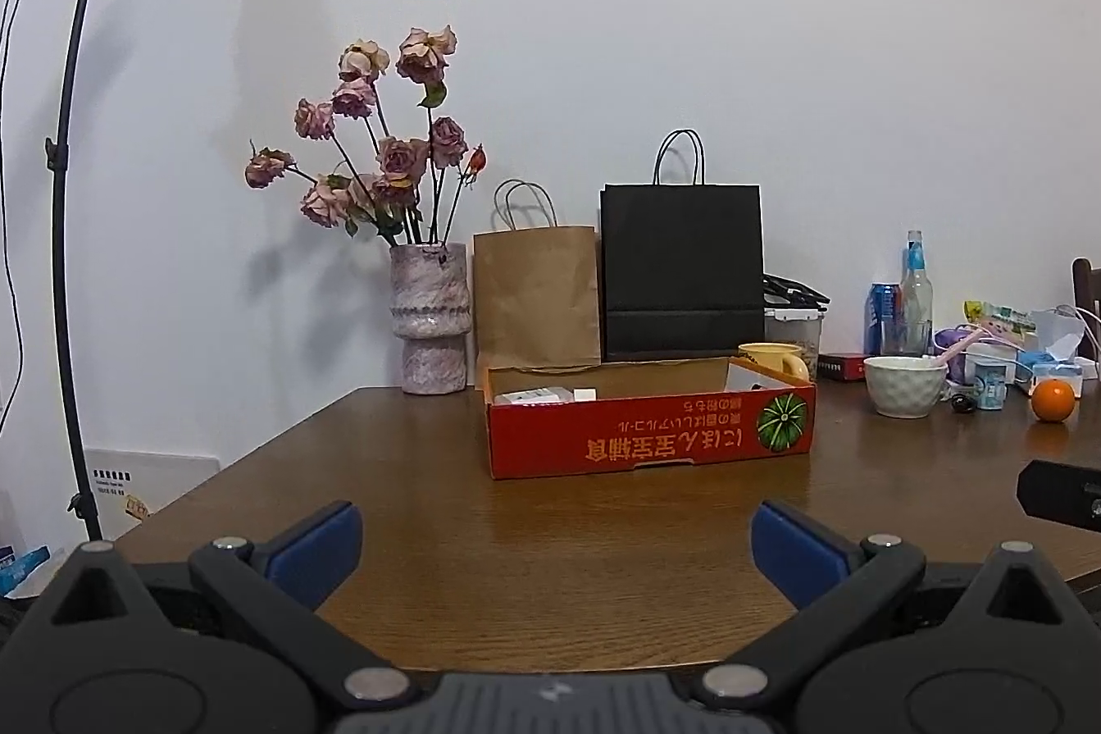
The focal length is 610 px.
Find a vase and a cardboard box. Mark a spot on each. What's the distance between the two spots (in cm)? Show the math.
Vase: pixel (431, 298), depth ≈ 93.3 cm
Cardboard box: pixel (686, 408), depth ≈ 55.8 cm
Offset in the image plane ≈ 34.3 cm
Depth offset = 93.3 − 55.8 = 37.5 cm
Straight-line distance = √(offset in the image plane² + depth offset²) = √(34.3² + 37.5²) = 50.8 cm
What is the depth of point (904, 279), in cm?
100.6
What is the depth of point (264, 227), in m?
1.044
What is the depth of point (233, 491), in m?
0.511
